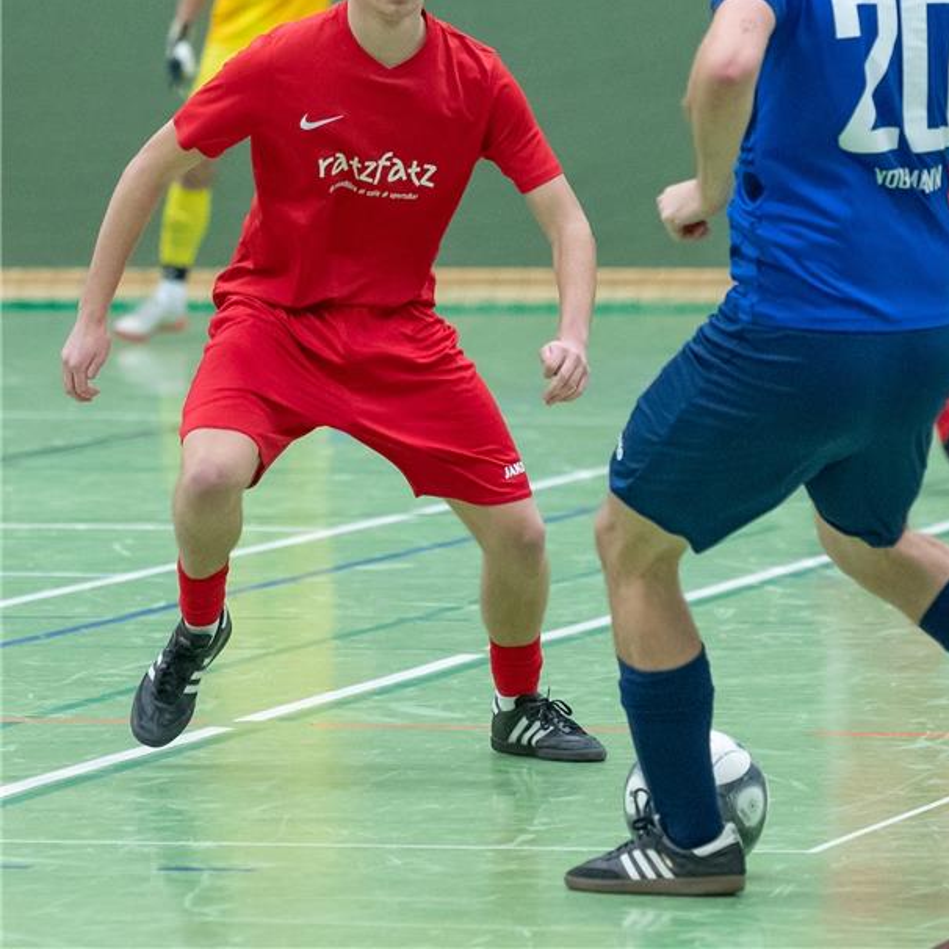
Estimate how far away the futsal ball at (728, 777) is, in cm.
962.5
